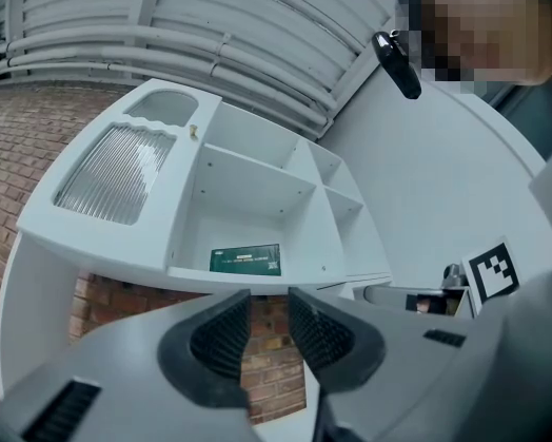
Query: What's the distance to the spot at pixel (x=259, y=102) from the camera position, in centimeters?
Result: 107.3 cm.
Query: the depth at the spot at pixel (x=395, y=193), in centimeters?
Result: 82.8 cm.
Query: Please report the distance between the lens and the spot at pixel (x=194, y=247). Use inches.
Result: 18.7 in.
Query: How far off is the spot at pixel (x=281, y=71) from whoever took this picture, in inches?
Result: 33.3 in.
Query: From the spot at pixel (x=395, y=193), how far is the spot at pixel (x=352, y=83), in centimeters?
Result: 105.6 cm.
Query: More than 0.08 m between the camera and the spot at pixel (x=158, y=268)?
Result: Yes.
